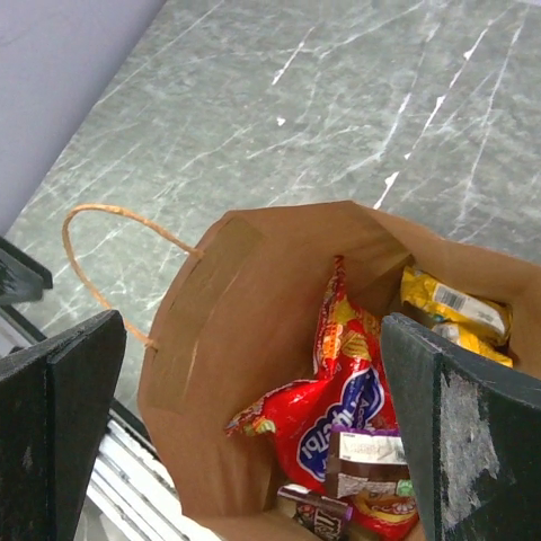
Moving the blue logo located at column 351, row 407 horizontally to reach the yellow wrapped bar located at column 454, row 308: right or left? Answer: right
The brown-and-purple bar located at column 367, row 460 doesn't move. Which way, right or left, does the yellow wrapped bar located at column 454, row 308 need to travel in the image to reach it? Answer: left
Would a 4 cm advance along the gripper axis leave the fingertips short of the level of the blue logo located at column 351, row 407? Reply YES or NO. Answer: YES
Say whether the yellow wrapped bar located at column 454, row 308 appears up or down from the brown-and-purple bar located at column 367, row 460 in the image. Answer: up
If someone slid the yellow wrapped bar located at column 454, row 308 over to the blue logo located at column 351, row 407, would it travel up or down in the frame? Answer: down
